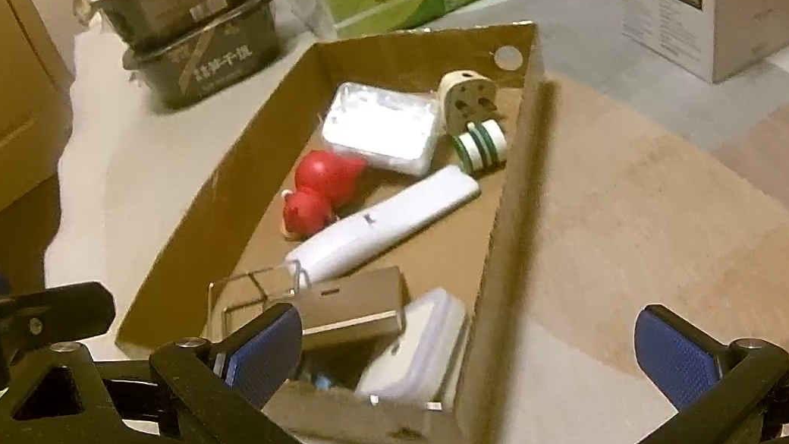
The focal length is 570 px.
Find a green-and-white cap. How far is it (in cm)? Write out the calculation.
Position in the image: (482, 144)
Endpoints: (471, 122), (489, 172)
Apparent size = √((489 - 471)² + (172 - 122)²) = 53 px
Actual size ≈ 3.8 cm
Depth = focal length × actual size / apparent size = 570 × 3.8 / 53 = 40.9 cm
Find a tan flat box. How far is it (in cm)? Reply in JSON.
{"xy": [353, 307], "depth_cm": 29.5}
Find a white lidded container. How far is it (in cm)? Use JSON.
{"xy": [413, 360], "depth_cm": 25.0}
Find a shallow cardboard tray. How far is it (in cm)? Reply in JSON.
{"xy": [204, 201], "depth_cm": 36.6}
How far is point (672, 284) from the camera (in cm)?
31.8
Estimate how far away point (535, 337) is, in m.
0.31
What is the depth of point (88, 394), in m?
0.07
